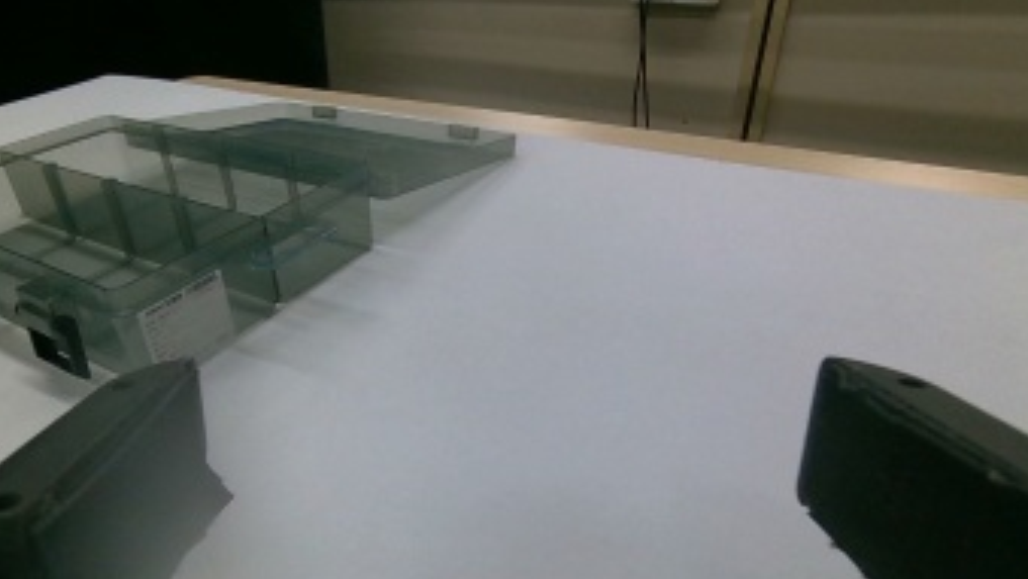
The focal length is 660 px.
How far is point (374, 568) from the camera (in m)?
0.17
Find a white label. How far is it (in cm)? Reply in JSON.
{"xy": [183, 322], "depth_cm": 22.7}
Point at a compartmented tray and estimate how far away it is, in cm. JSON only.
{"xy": [131, 231], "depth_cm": 30.2}
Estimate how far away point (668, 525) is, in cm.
17.1
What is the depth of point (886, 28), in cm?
123.1
